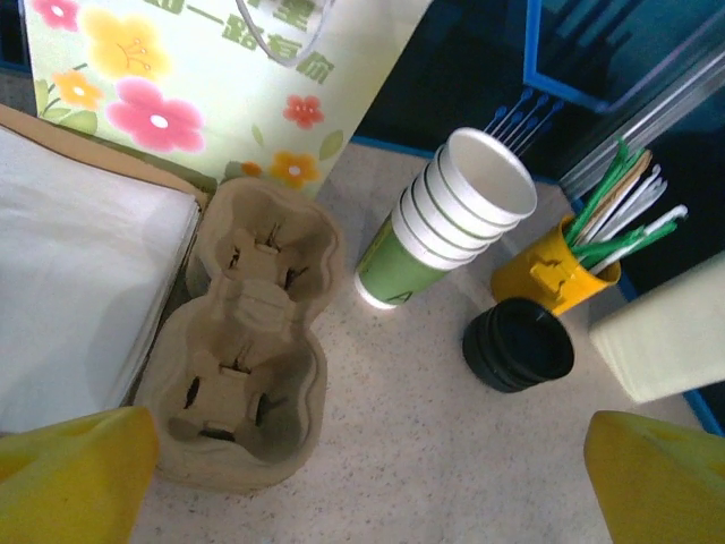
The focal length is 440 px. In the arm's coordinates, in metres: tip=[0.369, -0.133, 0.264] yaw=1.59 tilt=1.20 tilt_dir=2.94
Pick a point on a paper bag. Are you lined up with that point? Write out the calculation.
Paper bag: pixel (170, 79)
Going straight down, the gripper lands: below the image
Error right in the image ≈ -0.090 m
Error up in the image ≈ 0.248 m
Image right, in the arm's axes = (cos(yaw), sin(yaw)) = (cos(1.59), sin(1.59)) = (-0.019, 1.000)
Image up, in the arm's axes = (-sin(yaw), cos(yaw)) = (-1.000, -0.019)
Move = error right · image right + error up · image up = -0.090 · (-0.019, 1.000) + 0.248 · (-1.000, -0.019) = (-0.246, -0.095) m
New position = tip + move = (0.369, -0.133) + (-0.246, -0.095) = (0.123, -0.228) m
Distance to move = √((-0.246)² + (-0.095)²) = 0.264 m
Lined up (within 0.02 m)? 0.264 ≥ 0.02, so no
